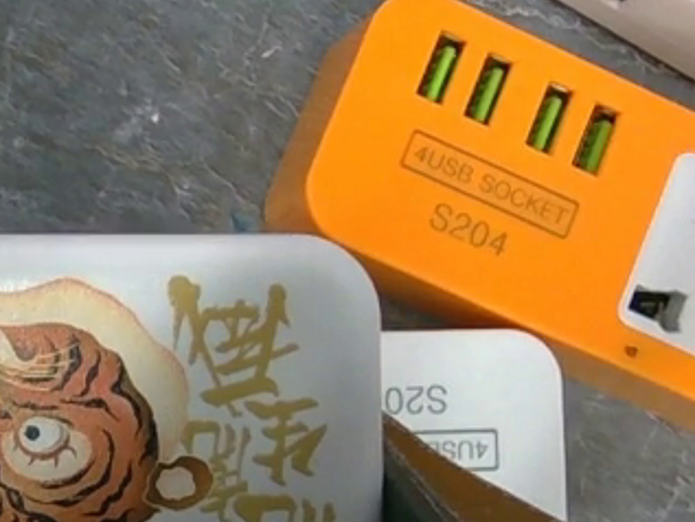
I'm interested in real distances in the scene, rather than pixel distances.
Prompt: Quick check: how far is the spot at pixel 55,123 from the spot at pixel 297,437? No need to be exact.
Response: ~11 centimetres

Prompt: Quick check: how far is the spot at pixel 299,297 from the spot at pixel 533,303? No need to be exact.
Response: ~8 centimetres

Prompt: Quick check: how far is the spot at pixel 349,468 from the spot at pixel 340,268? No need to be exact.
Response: ~2 centimetres

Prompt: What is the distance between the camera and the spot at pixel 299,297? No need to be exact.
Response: ~11 centimetres

